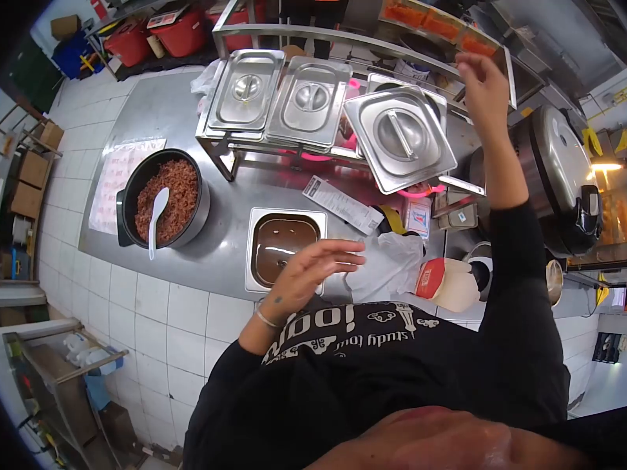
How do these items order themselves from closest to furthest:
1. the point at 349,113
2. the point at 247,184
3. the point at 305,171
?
the point at 349,113 < the point at 247,184 < the point at 305,171

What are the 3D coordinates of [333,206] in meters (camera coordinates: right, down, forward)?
(0.050, -0.070, 0.583)

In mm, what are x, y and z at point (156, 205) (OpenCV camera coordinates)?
(-403, -76, 517)

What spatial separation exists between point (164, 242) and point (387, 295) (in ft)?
1.820

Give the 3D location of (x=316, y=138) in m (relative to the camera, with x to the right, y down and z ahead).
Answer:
(0.003, -0.153, 0.362)

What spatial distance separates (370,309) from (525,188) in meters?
0.282

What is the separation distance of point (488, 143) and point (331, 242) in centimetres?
25.1

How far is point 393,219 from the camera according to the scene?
22.96 inches

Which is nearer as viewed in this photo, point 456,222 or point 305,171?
point 456,222

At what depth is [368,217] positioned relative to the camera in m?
0.559

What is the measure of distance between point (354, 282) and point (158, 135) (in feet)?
2.451

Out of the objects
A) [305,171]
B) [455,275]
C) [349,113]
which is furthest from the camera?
[305,171]

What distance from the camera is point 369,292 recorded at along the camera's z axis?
0.567 metres

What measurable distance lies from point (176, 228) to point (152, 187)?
17.3 centimetres

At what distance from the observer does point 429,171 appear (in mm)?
374

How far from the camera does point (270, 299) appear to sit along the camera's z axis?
325 mm

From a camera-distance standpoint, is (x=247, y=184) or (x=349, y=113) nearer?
(x=349, y=113)

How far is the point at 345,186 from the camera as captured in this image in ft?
2.347

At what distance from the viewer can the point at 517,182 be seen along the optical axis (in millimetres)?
221

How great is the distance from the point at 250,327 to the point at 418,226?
0.476 metres

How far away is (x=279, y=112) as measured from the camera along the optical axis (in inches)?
14.19

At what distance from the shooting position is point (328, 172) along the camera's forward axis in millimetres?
705
